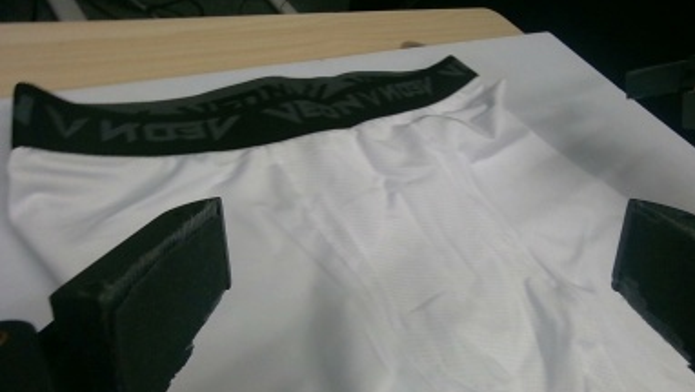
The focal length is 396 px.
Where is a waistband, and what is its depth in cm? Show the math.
Pixel: (237, 117)
Edge pixels: (14, 124), (446, 98)
Size in the image = √((446 - 14)² + (124 - 98)²) = 433 px
True size ≈ 28.4 cm
Distance = focal length × true size / size in the image = 396 × 28.4 / 433 = 26.0 cm
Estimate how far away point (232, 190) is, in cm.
21.4
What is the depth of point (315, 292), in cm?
19.3
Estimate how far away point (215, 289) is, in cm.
8.0
